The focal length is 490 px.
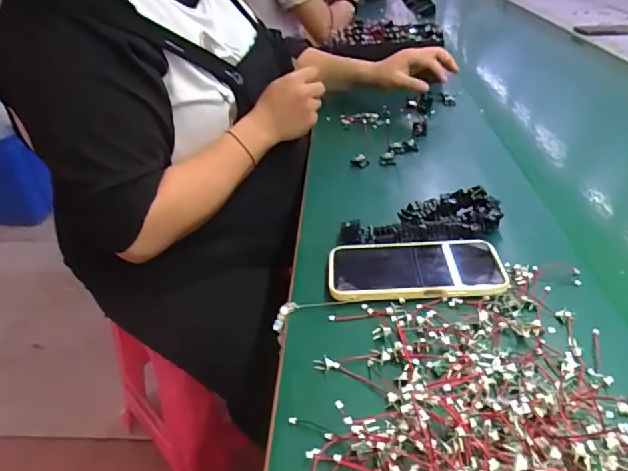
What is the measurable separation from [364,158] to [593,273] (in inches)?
31.53

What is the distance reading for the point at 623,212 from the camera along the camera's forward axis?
1144mm

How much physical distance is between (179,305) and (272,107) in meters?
0.32

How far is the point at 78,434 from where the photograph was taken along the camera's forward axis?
1.22 m

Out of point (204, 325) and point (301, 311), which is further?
point (204, 325)

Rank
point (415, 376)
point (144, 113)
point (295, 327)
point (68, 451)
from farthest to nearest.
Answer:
point (68, 451)
point (144, 113)
point (295, 327)
point (415, 376)

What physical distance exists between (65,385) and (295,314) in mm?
1157

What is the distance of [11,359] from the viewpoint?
1.44 m

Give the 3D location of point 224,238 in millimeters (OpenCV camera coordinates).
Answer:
(-128, 4, 697)

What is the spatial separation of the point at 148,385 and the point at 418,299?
97.7 cm

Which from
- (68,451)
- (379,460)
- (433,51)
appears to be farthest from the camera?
(68,451)

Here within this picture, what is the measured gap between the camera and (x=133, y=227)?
1.992ft

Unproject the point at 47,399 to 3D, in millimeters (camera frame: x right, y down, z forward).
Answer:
(-712, 439, 1307)

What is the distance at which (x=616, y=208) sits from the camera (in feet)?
3.76

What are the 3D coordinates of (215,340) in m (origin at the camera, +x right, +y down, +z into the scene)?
(-0.147, 0.156, 0.729)

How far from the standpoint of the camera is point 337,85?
2.911ft

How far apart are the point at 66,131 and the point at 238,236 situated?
253 mm

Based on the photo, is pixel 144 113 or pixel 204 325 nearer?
pixel 144 113

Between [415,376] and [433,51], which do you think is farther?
[433,51]

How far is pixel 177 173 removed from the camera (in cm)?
66.9

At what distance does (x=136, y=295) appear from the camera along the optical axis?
716mm

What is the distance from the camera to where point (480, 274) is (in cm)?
46.8
